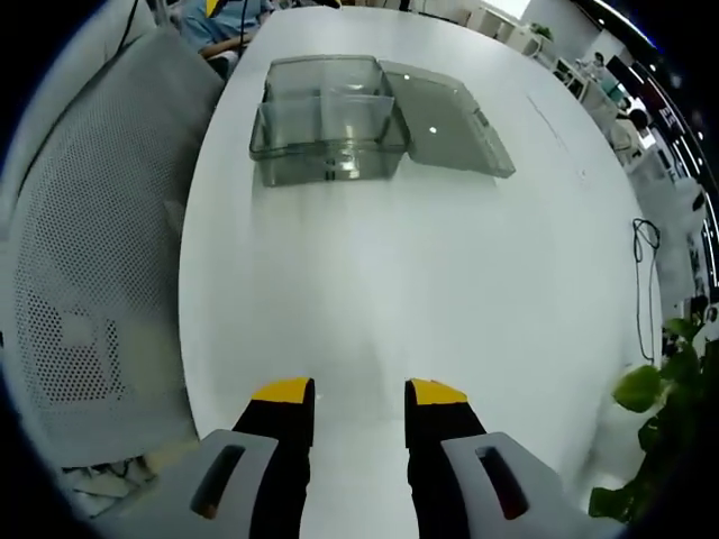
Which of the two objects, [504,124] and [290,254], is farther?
[504,124]

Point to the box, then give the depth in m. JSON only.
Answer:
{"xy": [327, 124], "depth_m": 0.178}

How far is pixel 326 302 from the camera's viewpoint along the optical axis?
0.17m

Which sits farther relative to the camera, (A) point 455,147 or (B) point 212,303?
(A) point 455,147

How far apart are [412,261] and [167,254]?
210mm

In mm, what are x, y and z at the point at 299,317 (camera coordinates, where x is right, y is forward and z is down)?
(-43, 162, 30)

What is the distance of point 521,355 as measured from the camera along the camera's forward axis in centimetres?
17.3

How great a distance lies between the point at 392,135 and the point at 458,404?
0.20m

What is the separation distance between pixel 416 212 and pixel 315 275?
9.8 cm

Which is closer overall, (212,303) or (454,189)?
(212,303)

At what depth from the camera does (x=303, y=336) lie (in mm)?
159

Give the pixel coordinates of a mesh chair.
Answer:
(80, 224)

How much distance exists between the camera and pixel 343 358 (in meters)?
0.16

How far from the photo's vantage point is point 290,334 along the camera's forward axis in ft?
0.52

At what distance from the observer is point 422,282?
0.18 metres

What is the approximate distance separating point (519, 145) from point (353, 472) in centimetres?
42.0

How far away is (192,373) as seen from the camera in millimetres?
140

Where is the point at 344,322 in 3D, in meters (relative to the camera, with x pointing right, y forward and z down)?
(-0.011, 0.165, 0.034)

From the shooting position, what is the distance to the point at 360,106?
159 millimetres
